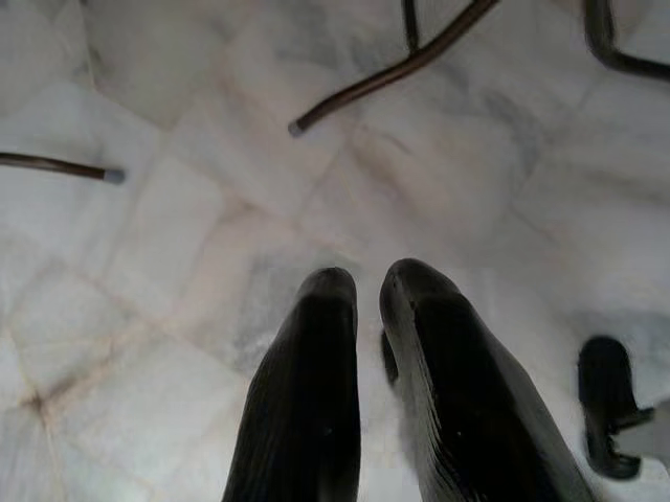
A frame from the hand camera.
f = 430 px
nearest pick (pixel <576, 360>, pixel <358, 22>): pixel <576, 360>
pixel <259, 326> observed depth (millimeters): 697
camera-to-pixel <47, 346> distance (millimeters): 736
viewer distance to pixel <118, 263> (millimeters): 740
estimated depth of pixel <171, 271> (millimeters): 725
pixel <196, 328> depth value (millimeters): 708
